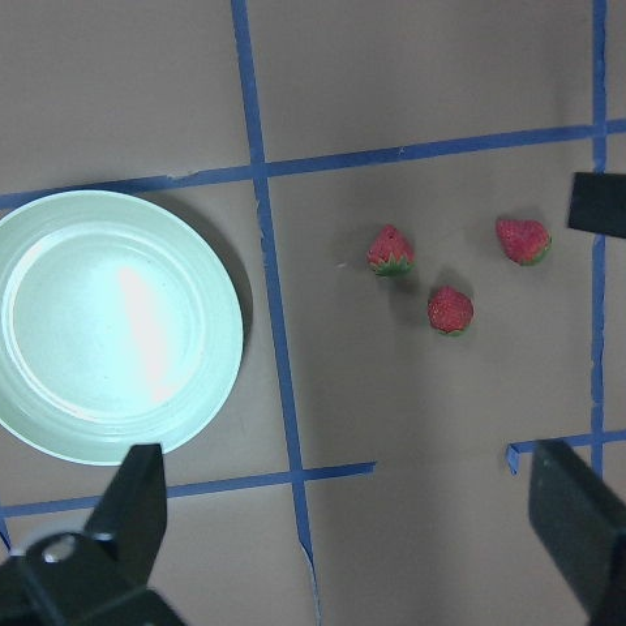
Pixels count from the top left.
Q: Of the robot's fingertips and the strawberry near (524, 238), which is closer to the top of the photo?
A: The strawberry near (524, 238)
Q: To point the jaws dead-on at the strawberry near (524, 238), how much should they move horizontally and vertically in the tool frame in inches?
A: Right by 5.3 inches / up by 1.3 inches
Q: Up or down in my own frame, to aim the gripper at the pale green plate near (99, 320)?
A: Down
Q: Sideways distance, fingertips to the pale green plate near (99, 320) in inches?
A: Left by 6.4 inches
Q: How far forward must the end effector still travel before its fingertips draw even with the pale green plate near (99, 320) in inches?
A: 10.9 inches
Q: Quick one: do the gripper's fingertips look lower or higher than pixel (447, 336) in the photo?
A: Lower
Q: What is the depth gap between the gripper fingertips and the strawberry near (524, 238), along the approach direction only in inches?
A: 10.7 inches
